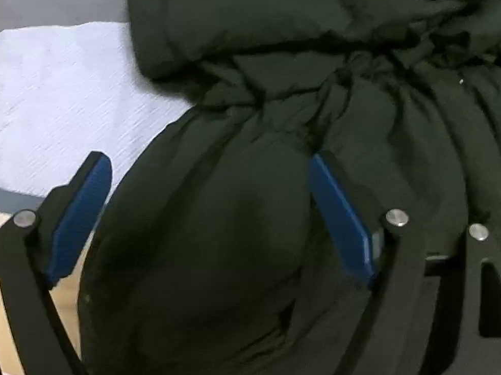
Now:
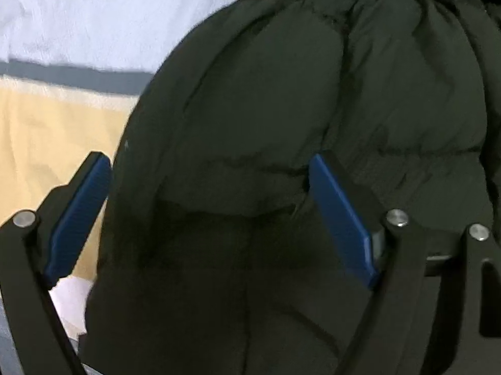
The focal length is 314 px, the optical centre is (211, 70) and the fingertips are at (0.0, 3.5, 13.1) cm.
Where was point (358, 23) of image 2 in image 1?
[326, 140]
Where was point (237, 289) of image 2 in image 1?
out of view
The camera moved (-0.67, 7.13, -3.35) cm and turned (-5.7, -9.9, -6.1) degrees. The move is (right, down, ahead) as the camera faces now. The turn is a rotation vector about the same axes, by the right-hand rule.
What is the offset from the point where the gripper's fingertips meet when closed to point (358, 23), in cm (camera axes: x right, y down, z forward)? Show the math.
Same point in image 1: (326, 140)
Lens distortion: too large to triangulate
Depth by eye ≈ 20.9 cm
Right of the camera ≈ 10.7 cm
Down from the camera ≈ -3.4 cm
Offset = (right, down, depth) - fingertips = (10.7, -3.4, 20.9) - (0.0, 3.5, 13.1) = (10.7, -6.9, 7.8) cm
Is that point where the fingertips would close? no
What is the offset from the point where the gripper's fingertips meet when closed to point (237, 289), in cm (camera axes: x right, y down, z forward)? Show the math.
Same point in image 1: out of view, so can't triangulate
Depth by eye ≈ 14.9 cm
Right of the camera ≈ 1.5 cm
Down from the camera ≈ 12.7 cm
Offset = (right, down, depth) - fingertips = (1.5, 12.7, 14.9) - (0.0, 3.5, 13.1) = (1.5, 9.2, 1.8) cm
Is that point where the fingertips would close? no
